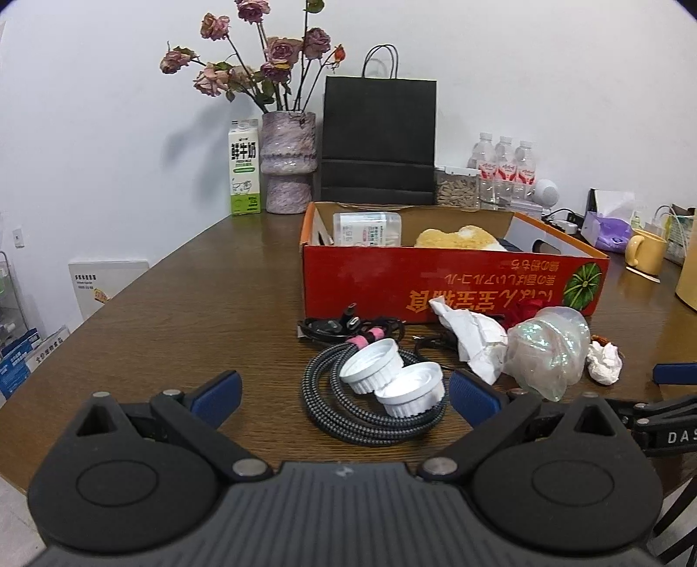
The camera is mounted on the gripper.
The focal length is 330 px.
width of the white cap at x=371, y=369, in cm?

3.8cm

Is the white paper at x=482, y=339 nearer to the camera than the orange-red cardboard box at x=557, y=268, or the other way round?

The white paper

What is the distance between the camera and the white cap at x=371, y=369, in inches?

7.4in

